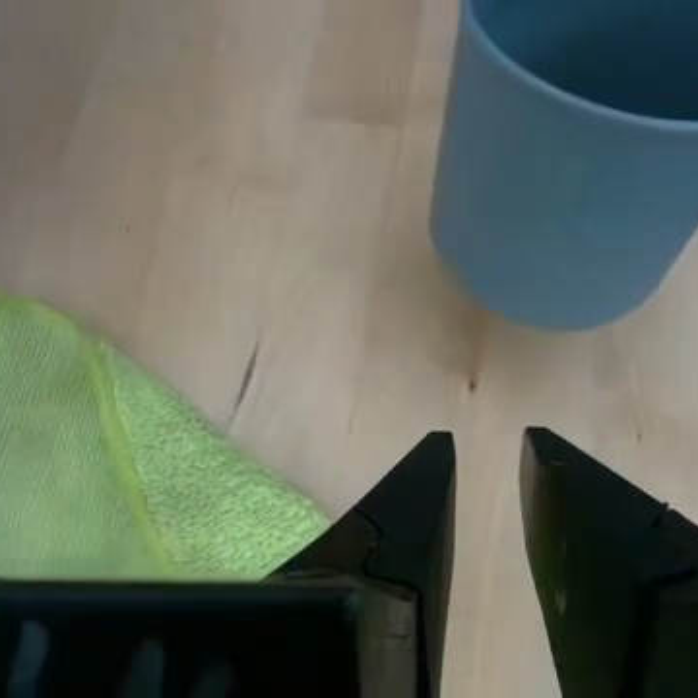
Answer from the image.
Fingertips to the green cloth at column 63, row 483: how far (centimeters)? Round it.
Close to 18 centimeters.
